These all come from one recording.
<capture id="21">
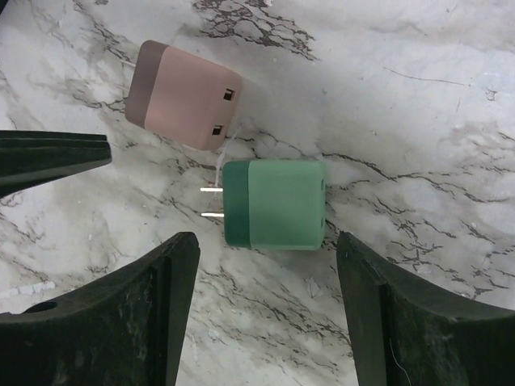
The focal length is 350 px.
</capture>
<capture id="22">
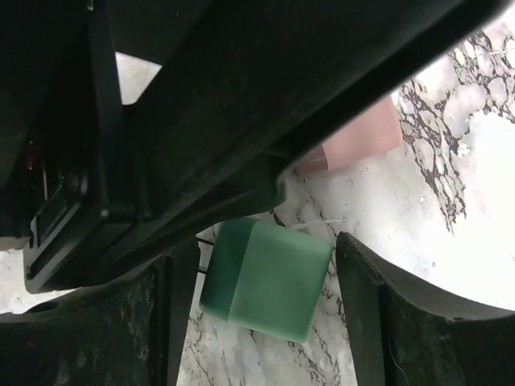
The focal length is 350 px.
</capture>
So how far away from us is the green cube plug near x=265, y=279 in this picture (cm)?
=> 13.2cm
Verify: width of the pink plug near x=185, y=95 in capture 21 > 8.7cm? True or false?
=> false
